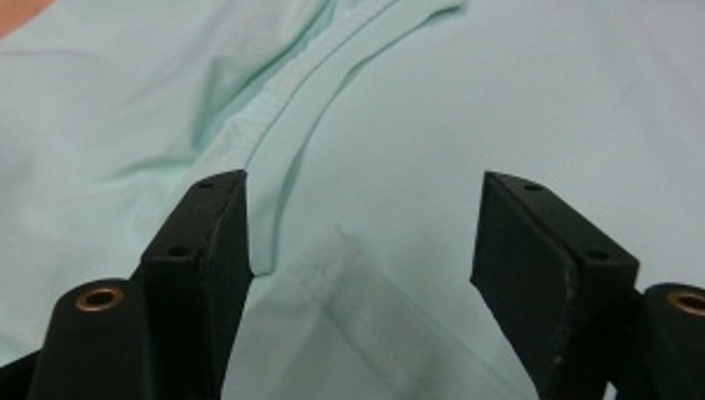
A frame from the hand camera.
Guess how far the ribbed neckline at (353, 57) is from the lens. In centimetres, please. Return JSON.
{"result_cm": 18.1}
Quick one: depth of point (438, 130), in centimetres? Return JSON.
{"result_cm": 16.4}
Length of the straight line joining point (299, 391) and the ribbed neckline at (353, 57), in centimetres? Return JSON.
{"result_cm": 11.3}
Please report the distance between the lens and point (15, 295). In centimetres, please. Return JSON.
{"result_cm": 13.4}
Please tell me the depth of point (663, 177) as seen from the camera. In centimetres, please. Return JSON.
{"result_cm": 15.3}
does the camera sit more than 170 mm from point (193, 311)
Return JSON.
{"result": false}
